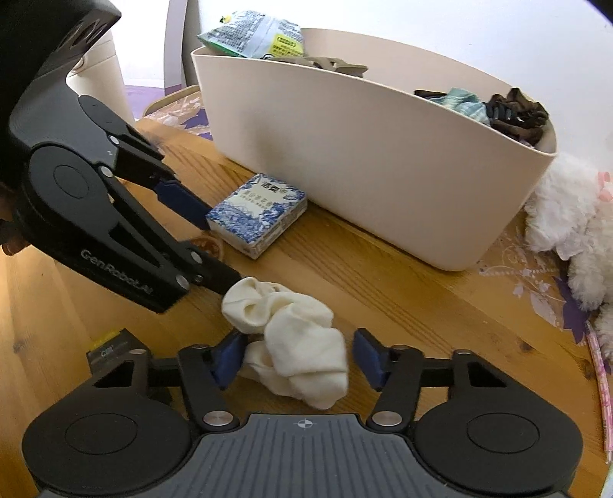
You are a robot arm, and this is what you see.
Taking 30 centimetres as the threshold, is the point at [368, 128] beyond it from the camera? no
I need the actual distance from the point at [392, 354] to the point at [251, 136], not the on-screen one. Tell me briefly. Roughly 17.7 centimetres.
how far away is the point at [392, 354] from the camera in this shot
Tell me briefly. It's about 9.1 centimetres away.
